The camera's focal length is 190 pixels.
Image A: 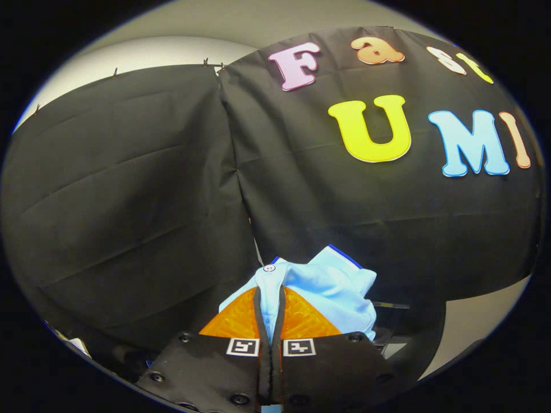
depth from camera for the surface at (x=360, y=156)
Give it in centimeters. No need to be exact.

68 cm

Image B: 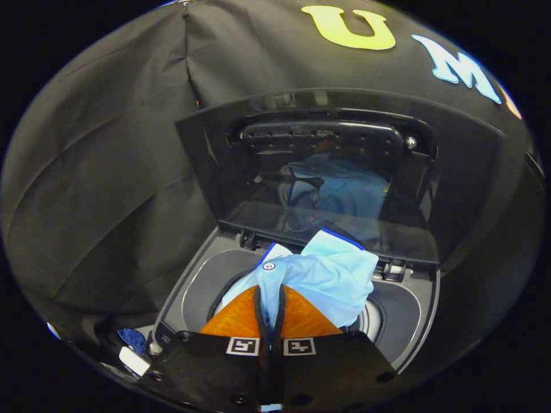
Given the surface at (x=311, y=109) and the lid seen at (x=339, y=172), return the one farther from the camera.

the lid seen at (x=339, y=172)

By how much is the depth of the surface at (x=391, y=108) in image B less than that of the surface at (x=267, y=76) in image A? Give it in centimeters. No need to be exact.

62 cm

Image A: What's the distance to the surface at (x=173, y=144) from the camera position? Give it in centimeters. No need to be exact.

68 cm

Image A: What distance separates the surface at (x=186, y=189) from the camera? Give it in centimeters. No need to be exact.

72 cm

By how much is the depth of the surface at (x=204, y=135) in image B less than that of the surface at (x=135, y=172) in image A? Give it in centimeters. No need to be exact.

37 cm

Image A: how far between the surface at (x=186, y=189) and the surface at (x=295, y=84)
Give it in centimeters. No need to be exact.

73 cm

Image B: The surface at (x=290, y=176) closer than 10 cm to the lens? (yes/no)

no

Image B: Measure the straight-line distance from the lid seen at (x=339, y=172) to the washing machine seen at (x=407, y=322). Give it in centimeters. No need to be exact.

24 cm

